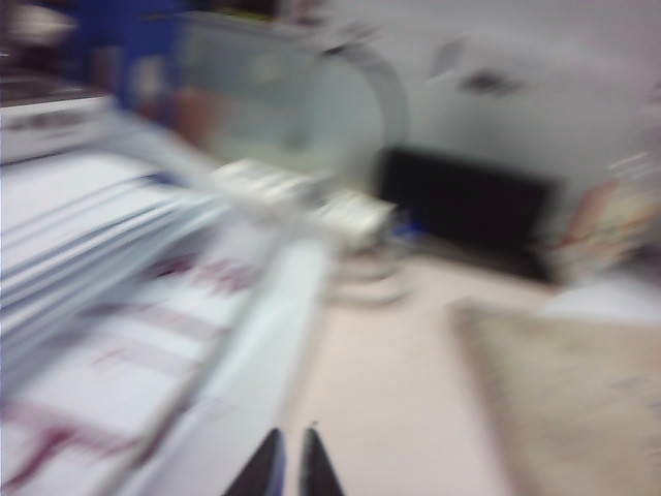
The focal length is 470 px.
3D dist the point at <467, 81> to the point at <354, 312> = 19 in
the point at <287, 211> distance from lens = 18 in
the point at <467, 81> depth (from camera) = 29 in
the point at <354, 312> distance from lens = 16 in
